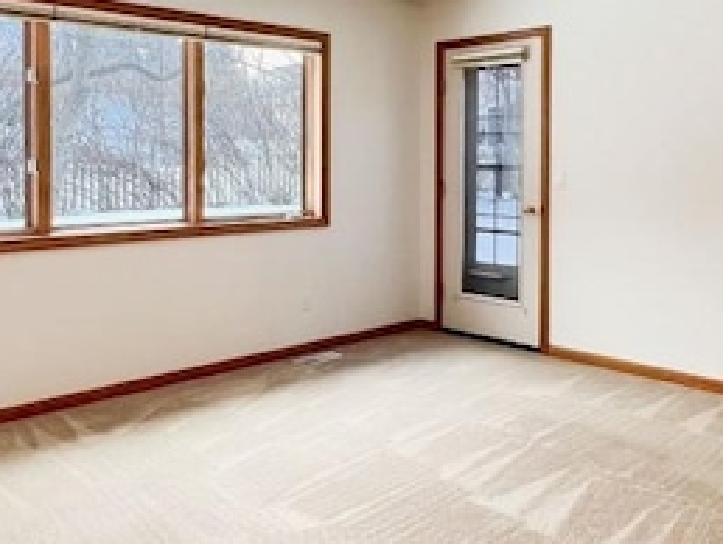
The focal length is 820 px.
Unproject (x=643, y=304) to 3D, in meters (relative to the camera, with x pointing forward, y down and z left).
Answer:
(5.00, 0.20, -1.69)

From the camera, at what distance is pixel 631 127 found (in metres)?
4.97

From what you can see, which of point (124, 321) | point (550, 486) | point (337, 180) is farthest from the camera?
point (337, 180)

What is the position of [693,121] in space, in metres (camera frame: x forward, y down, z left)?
(4.69, -0.84, -1.87)

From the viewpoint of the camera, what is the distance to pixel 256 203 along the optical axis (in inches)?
209

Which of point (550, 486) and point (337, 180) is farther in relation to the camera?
point (337, 180)

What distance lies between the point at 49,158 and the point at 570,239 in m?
3.18

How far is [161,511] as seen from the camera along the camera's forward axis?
3.02m

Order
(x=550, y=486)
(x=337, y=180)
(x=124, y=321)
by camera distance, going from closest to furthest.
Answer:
(x=550, y=486), (x=124, y=321), (x=337, y=180)

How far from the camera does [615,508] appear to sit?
10.0 feet

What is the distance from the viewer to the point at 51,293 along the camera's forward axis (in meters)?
4.22

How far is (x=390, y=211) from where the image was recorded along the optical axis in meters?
6.06

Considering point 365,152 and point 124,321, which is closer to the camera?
point 124,321

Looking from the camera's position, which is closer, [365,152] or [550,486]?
[550,486]

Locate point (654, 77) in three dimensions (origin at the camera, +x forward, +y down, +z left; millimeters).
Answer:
(4840, -1131, -1699)

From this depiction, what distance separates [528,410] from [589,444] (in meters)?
0.54

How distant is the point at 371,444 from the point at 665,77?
2756 mm

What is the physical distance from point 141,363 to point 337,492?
1.85 metres

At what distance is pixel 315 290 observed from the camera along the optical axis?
5.57 metres

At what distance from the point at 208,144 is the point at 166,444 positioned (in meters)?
2.00

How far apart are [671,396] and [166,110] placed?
327 centimetres

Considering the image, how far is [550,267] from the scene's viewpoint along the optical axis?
546cm

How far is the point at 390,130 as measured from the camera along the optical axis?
6004 mm
